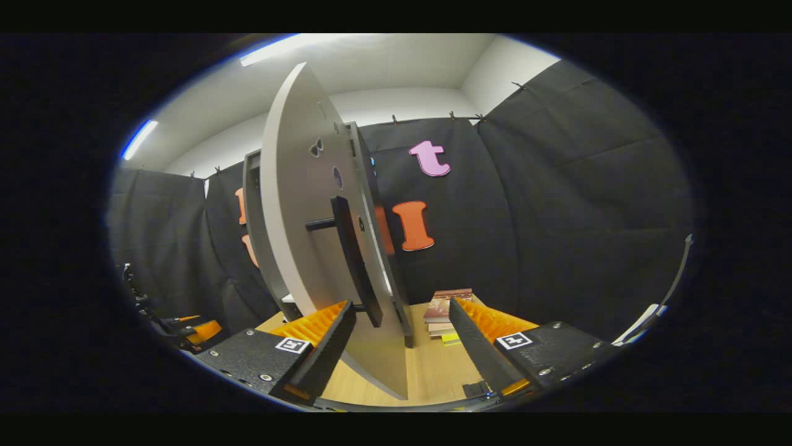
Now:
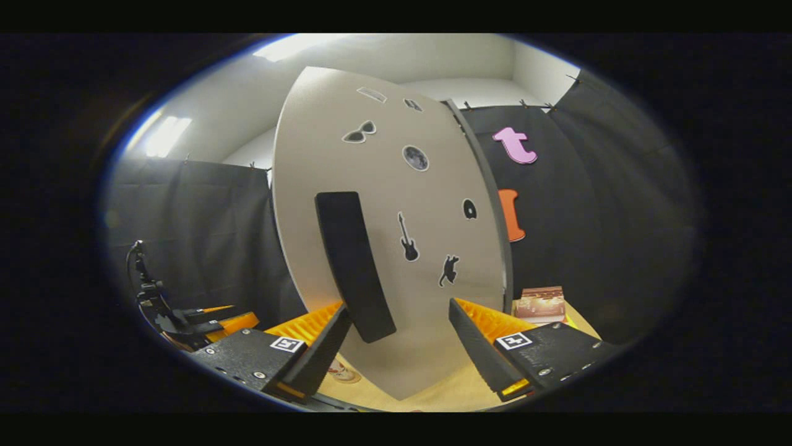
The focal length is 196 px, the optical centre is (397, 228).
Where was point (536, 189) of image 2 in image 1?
[446, 200]
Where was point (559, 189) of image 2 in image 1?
[470, 198]
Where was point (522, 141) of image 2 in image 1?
[438, 154]
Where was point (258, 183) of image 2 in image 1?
[196, 193]
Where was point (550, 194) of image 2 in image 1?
[462, 203]
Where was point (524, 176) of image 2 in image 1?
[434, 188]
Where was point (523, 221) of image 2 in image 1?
[431, 230]
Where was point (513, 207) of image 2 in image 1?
[422, 217]
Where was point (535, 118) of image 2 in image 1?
[458, 130]
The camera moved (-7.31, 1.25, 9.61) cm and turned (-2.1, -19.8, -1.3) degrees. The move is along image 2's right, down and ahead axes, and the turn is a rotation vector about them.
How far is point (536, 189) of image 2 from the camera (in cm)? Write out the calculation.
Same point in image 1: (446, 200)
Lens distortion: too large to triangulate
Estimated depth ≈ 74.2 cm
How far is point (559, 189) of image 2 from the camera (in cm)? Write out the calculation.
Same point in image 1: (470, 198)
Lens distortion: too large to triangulate
Estimated depth ≈ 69.1 cm
